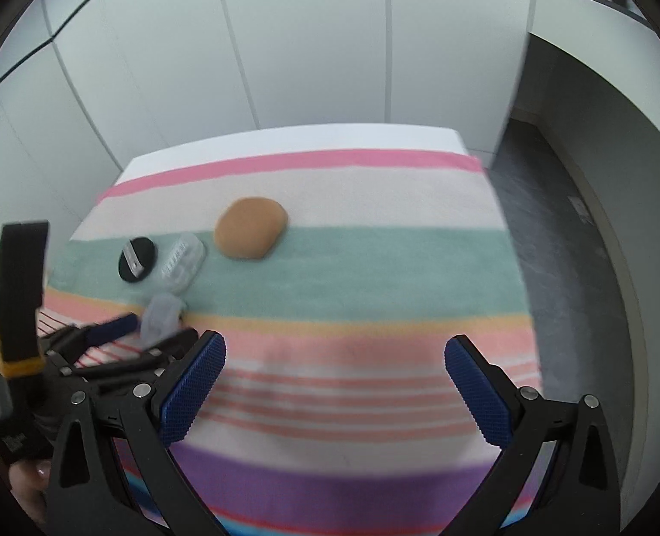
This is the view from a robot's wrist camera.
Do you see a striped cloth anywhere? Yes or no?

yes

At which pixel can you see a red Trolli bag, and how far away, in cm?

not visible

